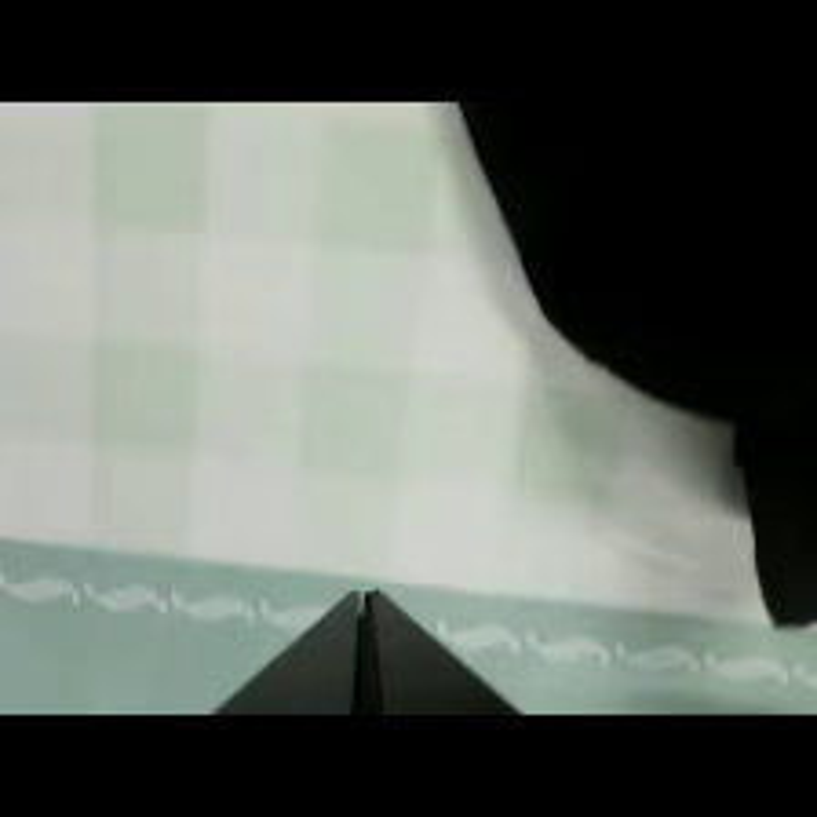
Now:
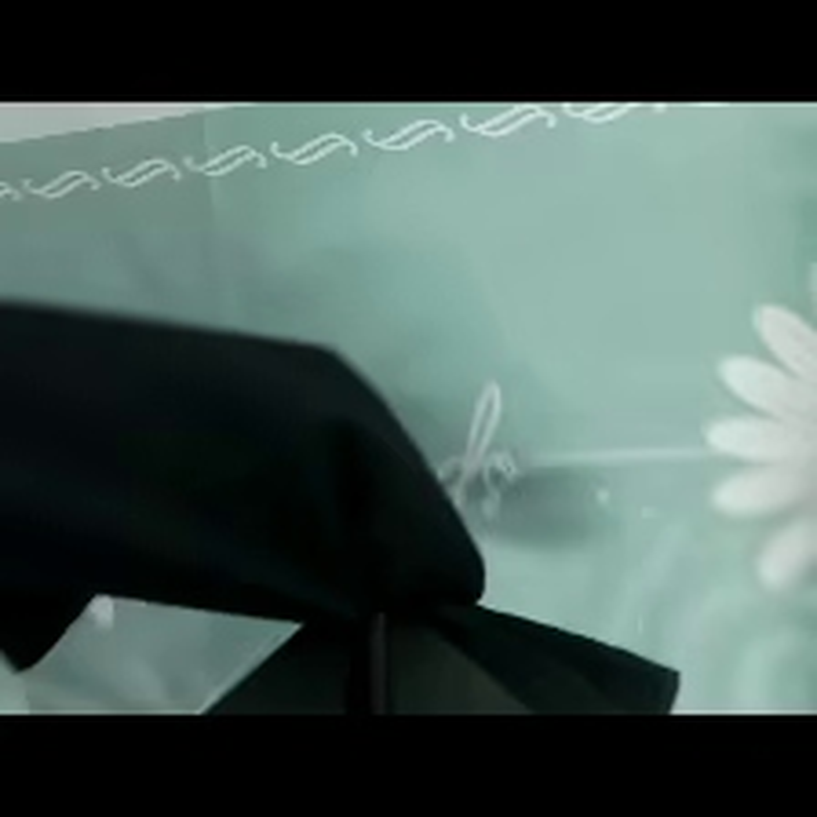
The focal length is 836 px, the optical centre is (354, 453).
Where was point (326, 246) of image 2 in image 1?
[219, 645]
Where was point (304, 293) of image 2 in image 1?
[193, 678]
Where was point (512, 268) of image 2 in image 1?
hidden
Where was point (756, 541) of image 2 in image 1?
out of view
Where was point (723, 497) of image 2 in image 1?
out of view
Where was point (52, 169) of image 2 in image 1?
out of view
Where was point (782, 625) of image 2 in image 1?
out of view
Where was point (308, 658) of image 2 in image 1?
on the gripper
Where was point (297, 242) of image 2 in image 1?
[193, 637]
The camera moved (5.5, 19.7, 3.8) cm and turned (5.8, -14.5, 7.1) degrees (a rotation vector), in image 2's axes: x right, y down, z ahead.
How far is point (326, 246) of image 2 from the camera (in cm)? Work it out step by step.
Same point in image 1: (219, 645)
Lens distortion: small
With the camera's turn undone = (219, 645) rotated by (-5.8, 14.5, -7.1) degrees = (462, 738)
Parallax in y = 738 - 246 = 492 px
Pixels from centre = 738 - 453 = 285 px
Depth = (focal length * move down - pixels from centre * move ahead) / parallax = (836 * 19.7 - 285 * 3.8) / 492 = (16469.2 - 1083) / 492 = 15386.2 / 492 = 31.3 cm
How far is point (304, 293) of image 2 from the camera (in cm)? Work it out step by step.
Same point in image 1: (193, 678)
Lens distortion: small
With the camera's turn undone = (193, 678) rotated by (-5.8, 14.5, -7.1) degrees = (439, 774)
Parallax in y = 774 - 293 = 481 px
Pixels from centre = 774 - 453 = 321 px
Depth = (focal length * move down - pixels from centre * move ahead) / parallax = (836 * 19.7 - 321 * 3.8) / 481 = (16469.2 - 1219.8) / 481 = 15249.4 / 481 = 31.7 cm
